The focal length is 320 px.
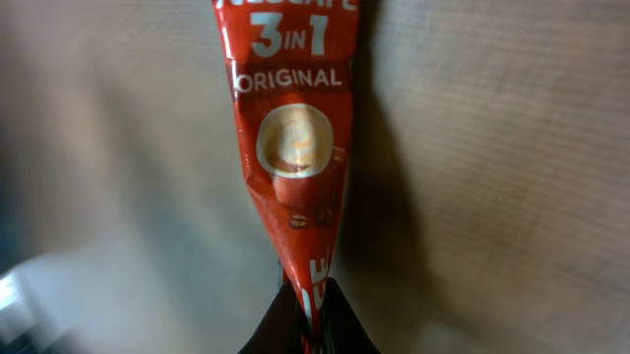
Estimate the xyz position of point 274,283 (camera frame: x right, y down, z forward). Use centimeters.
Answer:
(-1.5, 4.3, 12.9)

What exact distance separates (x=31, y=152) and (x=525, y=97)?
0.393 m

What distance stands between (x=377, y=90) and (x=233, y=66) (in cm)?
3.5

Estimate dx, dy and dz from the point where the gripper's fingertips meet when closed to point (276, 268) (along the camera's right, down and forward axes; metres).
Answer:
(-0.014, 0.002, 0.030)

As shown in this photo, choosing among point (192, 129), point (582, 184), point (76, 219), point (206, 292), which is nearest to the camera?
point (582, 184)

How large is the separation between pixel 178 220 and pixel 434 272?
127 mm

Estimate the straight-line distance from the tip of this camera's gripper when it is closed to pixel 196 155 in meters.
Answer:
0.077

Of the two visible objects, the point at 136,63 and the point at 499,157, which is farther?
the point at 136,63

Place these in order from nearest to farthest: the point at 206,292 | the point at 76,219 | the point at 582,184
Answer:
1. the point at 582,184
2. the point at 206,292
3. the point at 76,219

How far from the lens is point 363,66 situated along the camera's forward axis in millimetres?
80

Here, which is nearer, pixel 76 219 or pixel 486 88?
pixel 486 88

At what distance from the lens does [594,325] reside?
6.6cm

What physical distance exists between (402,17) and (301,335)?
0.252 feet

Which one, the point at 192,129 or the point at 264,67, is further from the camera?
the point at 192,129

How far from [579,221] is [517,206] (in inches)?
0.42

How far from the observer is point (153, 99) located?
144mm

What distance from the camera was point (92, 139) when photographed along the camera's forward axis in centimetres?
20.3

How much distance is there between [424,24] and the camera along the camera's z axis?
2.71 inches

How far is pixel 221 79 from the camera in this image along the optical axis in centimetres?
11.2

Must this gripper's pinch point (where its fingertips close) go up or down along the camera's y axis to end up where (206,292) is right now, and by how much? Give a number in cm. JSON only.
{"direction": "down", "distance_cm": 2.6}

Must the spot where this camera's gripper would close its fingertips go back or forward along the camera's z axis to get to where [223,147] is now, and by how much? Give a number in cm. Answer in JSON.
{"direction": "forward", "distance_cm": 2.8}

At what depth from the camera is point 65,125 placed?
225mm

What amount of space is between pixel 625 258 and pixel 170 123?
0.495 ft

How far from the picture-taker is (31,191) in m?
0.351

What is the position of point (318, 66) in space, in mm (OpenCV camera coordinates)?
(1, -25, 72)

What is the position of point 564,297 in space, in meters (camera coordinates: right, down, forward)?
(0.054, 0.026, 0.067)

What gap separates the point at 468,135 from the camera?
0.229 feet
